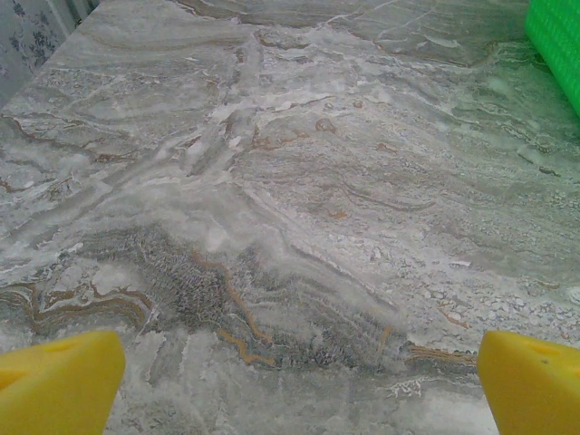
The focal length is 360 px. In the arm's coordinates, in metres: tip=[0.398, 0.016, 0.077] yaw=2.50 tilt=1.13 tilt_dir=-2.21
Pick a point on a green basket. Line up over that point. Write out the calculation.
Green basket: at (553, 22)
Spot straight below the gripper: (300, 403)
Offset right in the picture ≈ 0.188 m
Offset up in the picture ≈ 0.248 m
Picture right, in the arm's axes = (cos(yaw), sin(yaw)) = (cos(2.50), sin(2.50)) = (-0.801, 0.598)
Picture up, in the arm's axes = (-sin(yaw), cos(yaw)) = (-0.598, -0.801)
Move = offset right × picture right + offset up × picture up = 0.188 × (-0.801, 0.598) + 0.248 × (-0.598, -0.801) = (-0.299, -0.086) m
New position = tip + move = (0.398, 0.016) + (-0.299, -0.086) = (0.099, -0.070) m
Length of the move = √((-0.299)² + (-0.086)²) = 0.311 m
Lined up already (within 0.02 m)? 0.311 ≥ 0.02, so no
